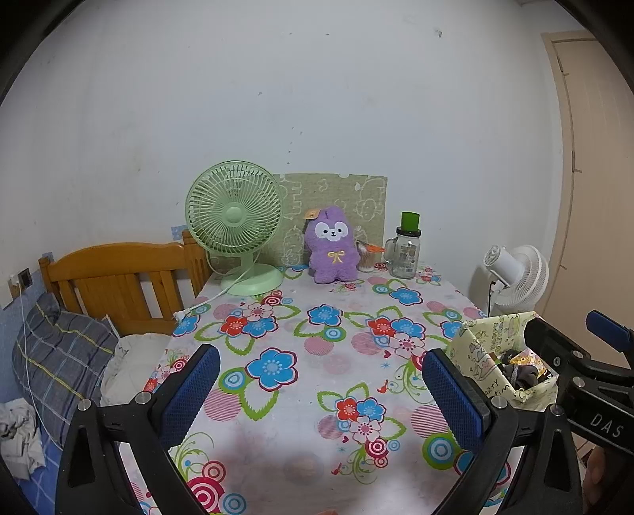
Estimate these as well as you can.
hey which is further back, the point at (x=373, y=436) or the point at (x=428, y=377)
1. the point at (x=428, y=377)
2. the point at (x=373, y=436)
2. the point at (x=373, y=436)
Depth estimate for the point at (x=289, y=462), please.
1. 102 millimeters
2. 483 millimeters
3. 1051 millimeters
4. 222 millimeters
4. 222 millimeters
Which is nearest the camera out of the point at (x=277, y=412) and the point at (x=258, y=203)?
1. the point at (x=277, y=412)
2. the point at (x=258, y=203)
1. the point at (x=277, y=412)
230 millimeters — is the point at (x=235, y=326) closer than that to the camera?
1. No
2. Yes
1. No
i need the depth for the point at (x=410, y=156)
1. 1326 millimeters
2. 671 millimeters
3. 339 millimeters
2. 671 millimeters
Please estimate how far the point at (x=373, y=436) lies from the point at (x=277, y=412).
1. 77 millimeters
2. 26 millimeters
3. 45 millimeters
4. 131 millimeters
4. 131 millimeters
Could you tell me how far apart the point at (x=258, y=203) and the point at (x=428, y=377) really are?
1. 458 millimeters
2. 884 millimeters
1. 458 millimeters
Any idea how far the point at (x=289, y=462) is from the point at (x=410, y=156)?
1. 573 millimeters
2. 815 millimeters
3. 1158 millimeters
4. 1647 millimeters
2. 815 millimeters
